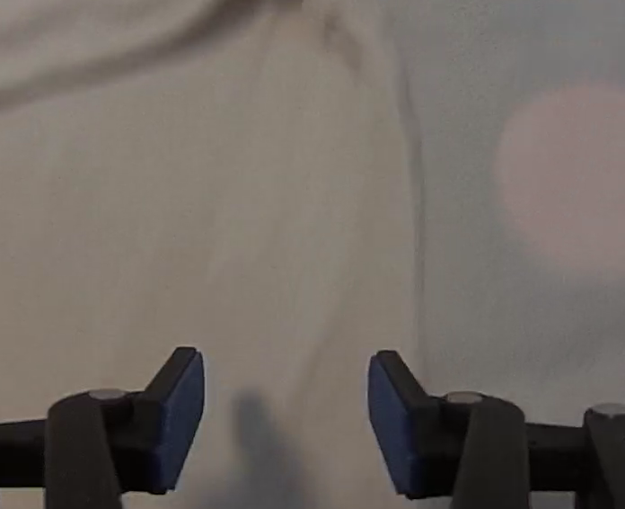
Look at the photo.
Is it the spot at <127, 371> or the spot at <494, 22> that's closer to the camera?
The spot at <127, 371>
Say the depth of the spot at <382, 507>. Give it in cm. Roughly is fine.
About 19 centimetres
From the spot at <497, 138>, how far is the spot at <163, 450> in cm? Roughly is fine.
About 17 centimetres
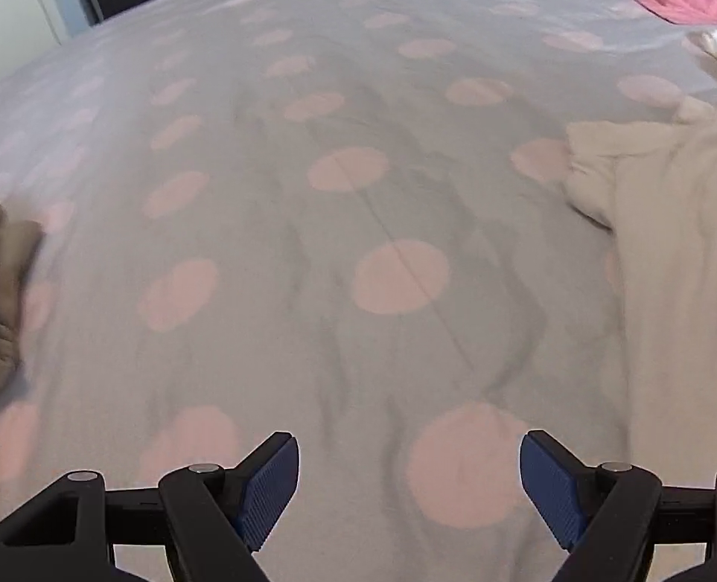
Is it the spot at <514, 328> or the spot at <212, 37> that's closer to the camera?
The spot at <514, 328>
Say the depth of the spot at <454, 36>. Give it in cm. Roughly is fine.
About 70 centimetres
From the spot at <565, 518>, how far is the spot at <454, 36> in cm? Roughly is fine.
About 72 centimetres
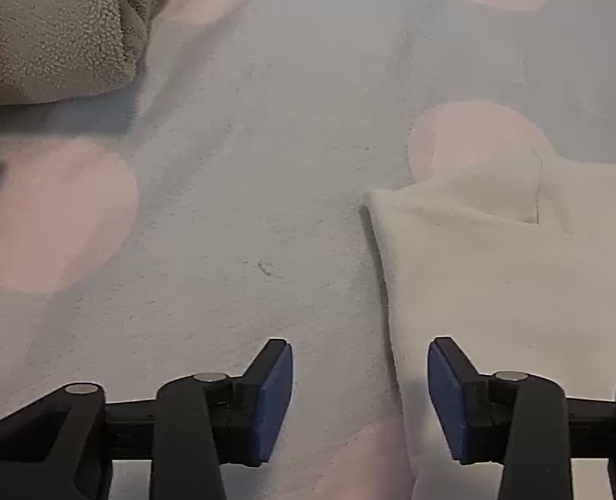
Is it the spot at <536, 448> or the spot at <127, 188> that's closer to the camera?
The spot at <536, 448>
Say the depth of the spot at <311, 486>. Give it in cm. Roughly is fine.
About 18 centimetres
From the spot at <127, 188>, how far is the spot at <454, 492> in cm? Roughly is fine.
About 16 centimetres
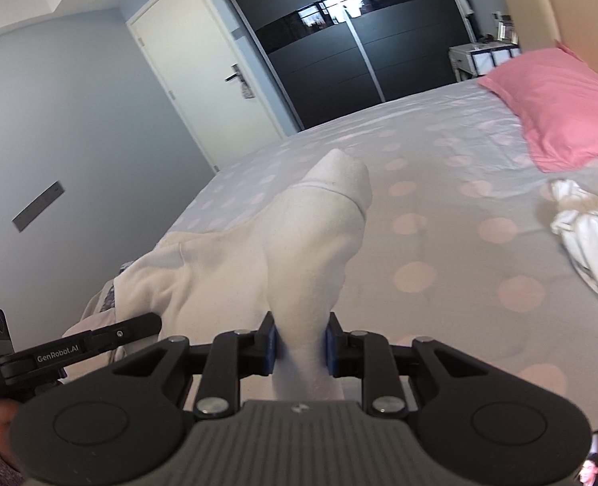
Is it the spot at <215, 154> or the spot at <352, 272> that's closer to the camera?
The spot at <352, 272>
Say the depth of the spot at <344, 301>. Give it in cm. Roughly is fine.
About 51 centimetres
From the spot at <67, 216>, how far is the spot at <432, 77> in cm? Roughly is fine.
About 287 centimetres
